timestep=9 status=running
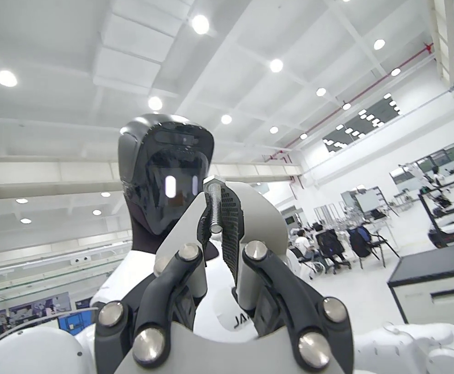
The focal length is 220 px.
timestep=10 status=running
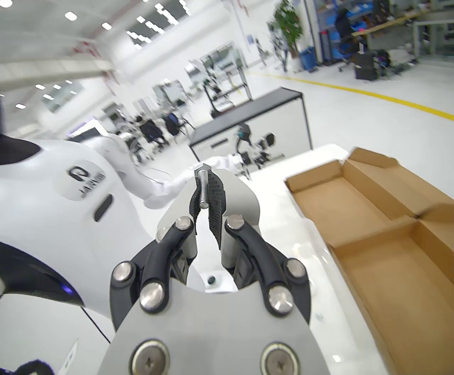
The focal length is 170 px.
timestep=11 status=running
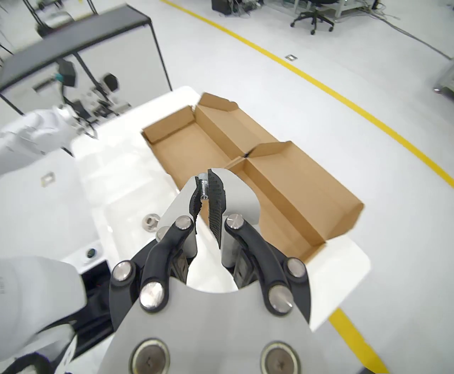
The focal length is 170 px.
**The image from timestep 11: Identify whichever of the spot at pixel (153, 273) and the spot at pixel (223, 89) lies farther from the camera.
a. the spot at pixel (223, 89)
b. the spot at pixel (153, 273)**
a

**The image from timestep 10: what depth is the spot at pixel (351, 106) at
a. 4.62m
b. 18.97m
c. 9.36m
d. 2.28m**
d

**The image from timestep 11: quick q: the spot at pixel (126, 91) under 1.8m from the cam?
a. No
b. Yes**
b

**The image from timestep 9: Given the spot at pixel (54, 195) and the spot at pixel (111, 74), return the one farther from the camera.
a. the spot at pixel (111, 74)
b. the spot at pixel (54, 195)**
b

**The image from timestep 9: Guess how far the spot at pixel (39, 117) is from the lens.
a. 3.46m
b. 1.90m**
a

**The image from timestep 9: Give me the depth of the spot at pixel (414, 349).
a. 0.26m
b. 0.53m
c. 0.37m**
c

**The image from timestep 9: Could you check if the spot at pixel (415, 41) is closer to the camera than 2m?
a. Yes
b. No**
b

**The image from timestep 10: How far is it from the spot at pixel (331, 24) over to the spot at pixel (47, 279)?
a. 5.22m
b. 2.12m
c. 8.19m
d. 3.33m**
a

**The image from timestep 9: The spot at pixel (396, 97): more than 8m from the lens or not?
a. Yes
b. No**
b

